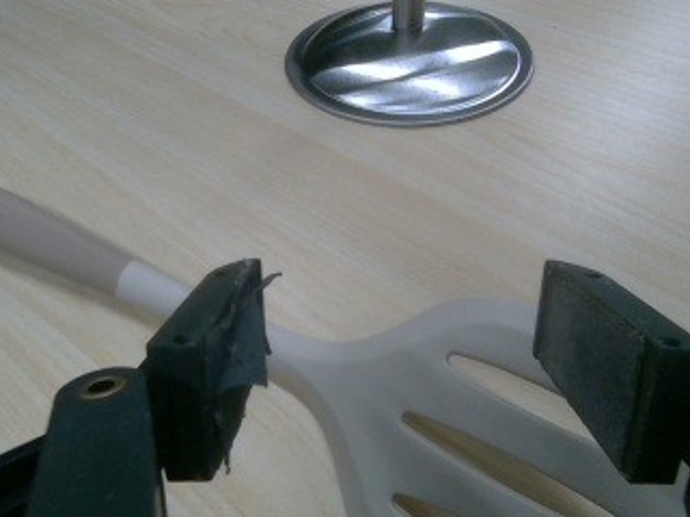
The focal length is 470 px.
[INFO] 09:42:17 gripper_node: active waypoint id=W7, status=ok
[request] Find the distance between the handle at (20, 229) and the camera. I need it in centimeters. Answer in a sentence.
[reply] The depth is 20.2 cm.
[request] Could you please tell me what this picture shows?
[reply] It shows a grey slotted spatula and a round, shiny metal base on a light wood-grain surface, with two dark gripper fingers in the foreground.
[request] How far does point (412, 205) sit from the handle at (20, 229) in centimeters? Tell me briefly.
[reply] Close to 16.9 cm.
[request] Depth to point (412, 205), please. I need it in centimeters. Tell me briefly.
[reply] Depth: 20.5 cm.
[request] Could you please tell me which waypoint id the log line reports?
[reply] Waypoint W7
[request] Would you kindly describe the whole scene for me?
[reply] A grey slotted turner lies on a pale wood-grain surface, with its handle extending off to the left. Behind it stands a round, shiny metal base with a post rising out of view. Two dark gripper fingers reach in from the left and right, and the left one has some ragged, peeling material on it.
